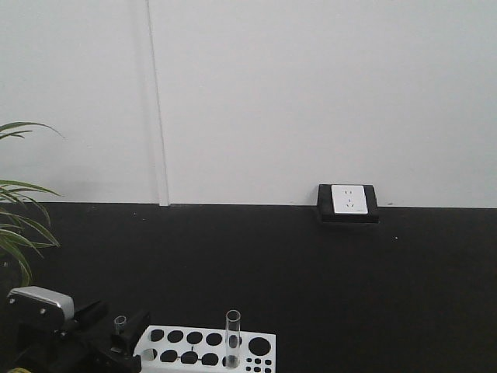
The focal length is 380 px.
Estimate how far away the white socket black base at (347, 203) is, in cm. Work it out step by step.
Opposite edges: (347, 184), (347, 222)
Actual size: about 10.4 cm
Apparent size = 222 - 184 = 38 px
Depth = focal length * actual size / apparent size = 380 * 10.4 / 38 = 104.0 cm
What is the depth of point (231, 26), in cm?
89.3
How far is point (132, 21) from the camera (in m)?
0.901
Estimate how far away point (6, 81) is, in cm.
95.1
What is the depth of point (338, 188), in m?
1.024
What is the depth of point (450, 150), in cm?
100.5
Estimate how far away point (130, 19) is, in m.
0.900
